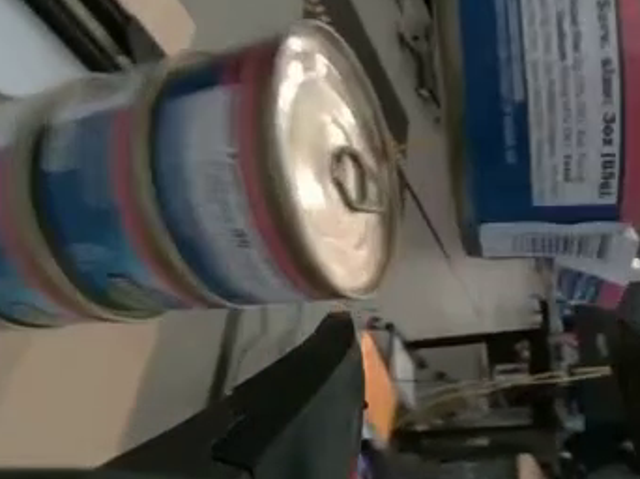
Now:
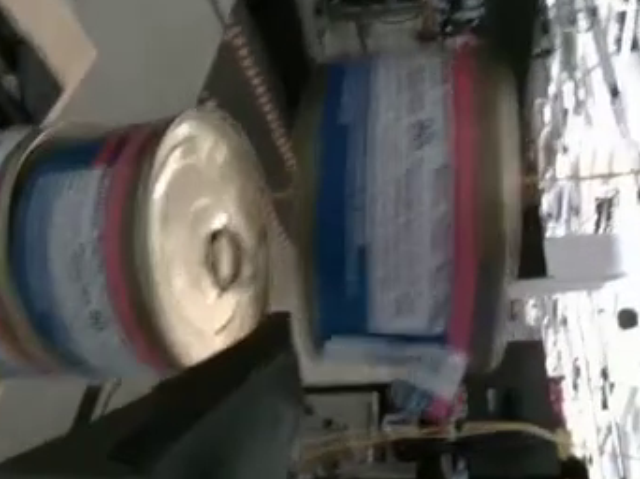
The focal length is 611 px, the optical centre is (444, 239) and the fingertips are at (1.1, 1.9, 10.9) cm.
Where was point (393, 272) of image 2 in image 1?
[557, 130]
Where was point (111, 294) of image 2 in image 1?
[252, 215]
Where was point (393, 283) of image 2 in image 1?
[558, 143]
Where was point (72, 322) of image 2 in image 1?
[217, 247]
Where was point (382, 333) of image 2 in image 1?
[546, 208]
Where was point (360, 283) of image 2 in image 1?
[520, 148]
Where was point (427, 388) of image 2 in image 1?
[596, 274]
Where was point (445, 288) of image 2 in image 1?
[616, 146]
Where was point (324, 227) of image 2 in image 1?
[474, 90]
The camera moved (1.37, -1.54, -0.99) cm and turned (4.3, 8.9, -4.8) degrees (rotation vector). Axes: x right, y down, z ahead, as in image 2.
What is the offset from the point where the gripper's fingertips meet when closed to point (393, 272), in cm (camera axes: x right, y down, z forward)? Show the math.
In image 1: (557, 130)
Lens distortion: small
Without the rotation = (557, 130) rotated by (-4.3, -8.9, 4.8) degrees = (467, 184)
Shift in y = 184 - 272 = -88 px
Pixels from centre = 184 - 239 = -55 px
Depth = (focal length * move down - pixels from centre * move ahead) / shift = (611 * (-1.54) - (-55) * (-0.99)) / (-88) = (-940.94 - 54.45) / (-88) = -995.39 / (-88) = 11.3 cm
Right of the camera = (x - centre x) * depth / focal length = (393 - 444) * 11.3 / 611 = -0.9 cm
Down from the camera = (y - centre y) * depth / focal length = (272 - 239) * 11.3 / 611 = 0.6 cm
From the fingertips = (right, down, depth) - fingertips = (-0.9, 0.6, 11.3) - (1.1, 1.9, 10.9) = (-2.0, -1.3, 0.4) cm
Is that point where the fingertips would close? maybe
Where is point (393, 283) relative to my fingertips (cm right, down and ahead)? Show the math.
In image 1: (558, 143)
Lens distortion: small
Without the rotation = (558, 143) rotated by (-4.3, -8.9, 4.8) degrees = (467, 196)
Shift in y = 196 - 283 = -87 px
Pixels from centre = 196 - 239 = -43 px
Depth = (focal length * move down - pixels from centre * move ahead) / shift = (611 * (-1.54) - (-43) * (-0.99)) / (-87) = (-940.94 - 42.57) / (-87) = -983.51 / (-87) = 11.3 cm
Right of the camera = (x - centre x) * depth / focal length = (393 - 444) * 11.3 / 611 = -0.9 cm
Down from the camera = (y - centre y) * depth / focal length = (283 - 239) * 11.3 / 611 = 0.8 cm
From the fingertips = (right, down, depth) - fingertips = (-0.9, 0.8, 11.3) - (1.1, 1.9, 10.9) = (-2.0, -1.1, 0.4) cm
Is that point where the fingertips would close? maybe
